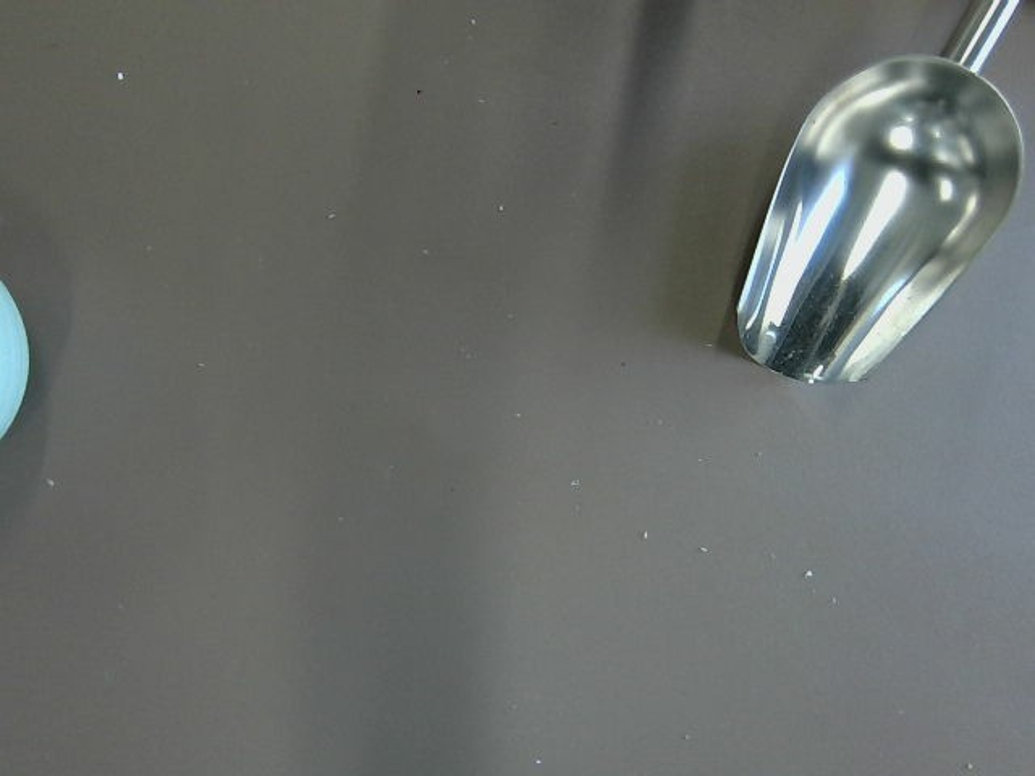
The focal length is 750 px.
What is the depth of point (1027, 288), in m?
0.37
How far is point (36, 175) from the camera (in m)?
0.37
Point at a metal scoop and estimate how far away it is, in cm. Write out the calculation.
Location: (882, 219)
Endpoints: (807, 118), (976, 253)
Size in the image = √((976 − 807)² + (253 − 118)²) = 216 px
Real size ≈ 9.9 cm
Depth = focal length × real size ÷ size in the image = 750 × 9.9 ÷ 216 = 34.4 cm
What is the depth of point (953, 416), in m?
0.37
